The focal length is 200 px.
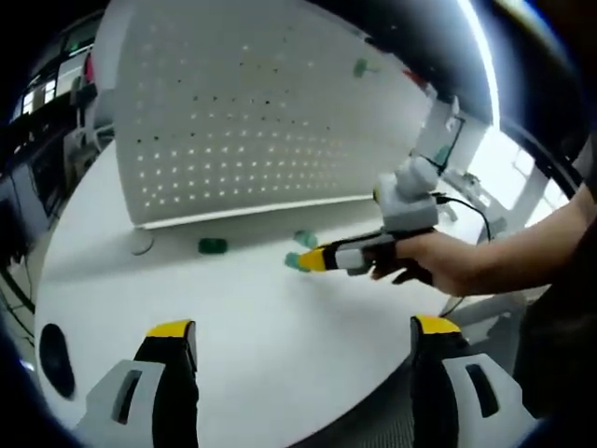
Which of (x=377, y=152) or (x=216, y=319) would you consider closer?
(x=216, y=319)

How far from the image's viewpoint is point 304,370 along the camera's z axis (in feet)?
0.61

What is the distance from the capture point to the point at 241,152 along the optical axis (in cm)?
28.1

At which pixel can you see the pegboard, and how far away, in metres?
(251, 103), 0.232 metres

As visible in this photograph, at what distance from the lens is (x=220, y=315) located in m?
0.21

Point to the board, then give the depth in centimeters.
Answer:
[361, 65], 25.7 centimeters

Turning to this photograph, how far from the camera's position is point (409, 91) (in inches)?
13.96

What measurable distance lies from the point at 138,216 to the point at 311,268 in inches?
11.22

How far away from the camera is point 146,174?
211mm

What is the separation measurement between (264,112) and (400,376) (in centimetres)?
42.7

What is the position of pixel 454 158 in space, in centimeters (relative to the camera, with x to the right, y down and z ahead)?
(374.4, -171.7, 353.8)

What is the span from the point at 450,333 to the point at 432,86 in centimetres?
555.9

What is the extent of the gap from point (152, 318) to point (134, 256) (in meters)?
0.11

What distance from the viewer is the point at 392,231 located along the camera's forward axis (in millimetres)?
194

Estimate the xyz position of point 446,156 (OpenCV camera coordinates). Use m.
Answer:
(1.575, -0.785, 1.625)

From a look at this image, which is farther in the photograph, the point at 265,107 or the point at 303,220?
the point at 303,220

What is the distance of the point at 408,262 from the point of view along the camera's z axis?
0.22 metres

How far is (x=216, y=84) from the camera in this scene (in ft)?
0.62

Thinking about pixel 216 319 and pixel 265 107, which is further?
pixel 265 107
